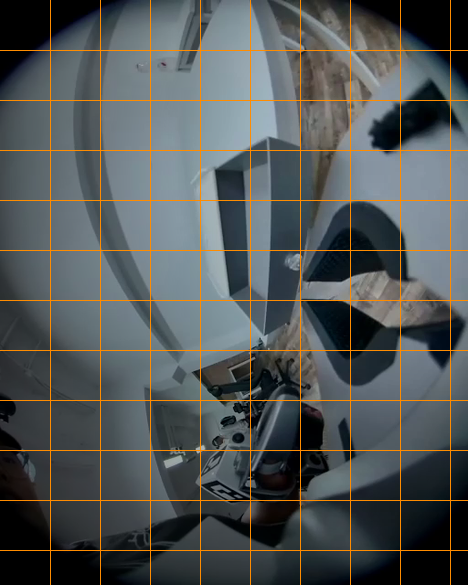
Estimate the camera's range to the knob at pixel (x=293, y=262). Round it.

14 cm.

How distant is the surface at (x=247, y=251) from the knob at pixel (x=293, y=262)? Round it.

13 cm.

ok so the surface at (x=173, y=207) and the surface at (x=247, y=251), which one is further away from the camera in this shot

The surface at (x=173, y=207).

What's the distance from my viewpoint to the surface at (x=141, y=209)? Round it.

82 cm.

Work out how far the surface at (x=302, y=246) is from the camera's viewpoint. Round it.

15 cm.

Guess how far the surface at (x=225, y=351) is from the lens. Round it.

200 cm.

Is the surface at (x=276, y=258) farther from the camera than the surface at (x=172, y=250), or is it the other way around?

The surface at (x=172, y=250).

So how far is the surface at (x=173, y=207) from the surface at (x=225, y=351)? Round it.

193 cm.

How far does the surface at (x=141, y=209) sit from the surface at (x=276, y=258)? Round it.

114 cm.

